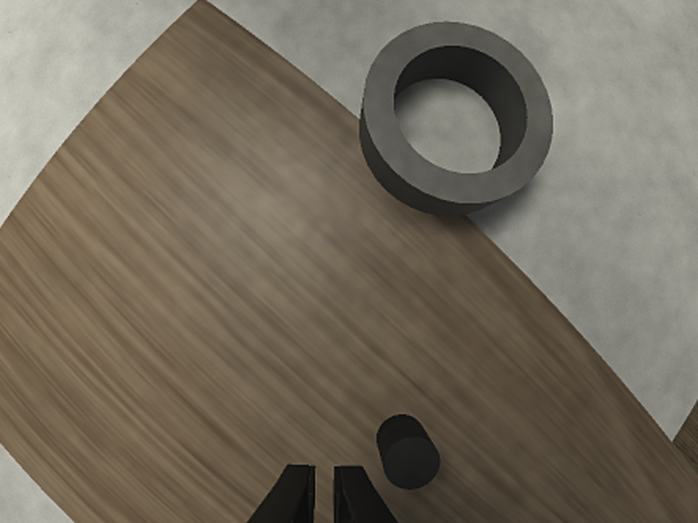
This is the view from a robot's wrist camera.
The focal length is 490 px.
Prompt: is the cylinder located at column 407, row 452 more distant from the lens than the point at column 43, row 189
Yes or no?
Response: No

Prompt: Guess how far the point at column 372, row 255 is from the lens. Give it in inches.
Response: Depth: 11.7 in.

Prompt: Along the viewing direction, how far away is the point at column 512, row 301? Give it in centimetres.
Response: It's roughly 29.7 cm from the lens.

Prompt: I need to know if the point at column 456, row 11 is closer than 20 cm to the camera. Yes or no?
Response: No

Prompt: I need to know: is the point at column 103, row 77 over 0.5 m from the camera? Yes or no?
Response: No

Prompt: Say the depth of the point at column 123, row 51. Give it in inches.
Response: I'd say 11.9 in.

